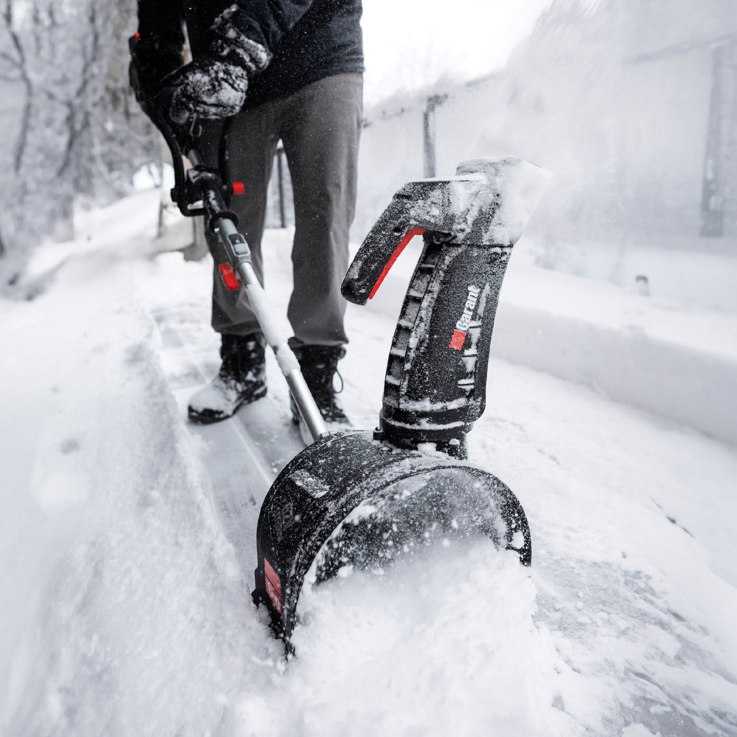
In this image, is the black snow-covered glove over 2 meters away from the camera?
Nope.
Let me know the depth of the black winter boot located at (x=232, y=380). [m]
1.80 meters.
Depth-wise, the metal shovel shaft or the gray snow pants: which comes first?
The metal shovel shaft.
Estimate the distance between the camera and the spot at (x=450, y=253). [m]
0.95 meters.
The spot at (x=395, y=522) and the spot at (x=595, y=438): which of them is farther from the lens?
The spot at (x=595, y=438).
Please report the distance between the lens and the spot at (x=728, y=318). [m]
1.70 meters.
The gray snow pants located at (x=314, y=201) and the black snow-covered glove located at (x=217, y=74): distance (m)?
0.37 meters.
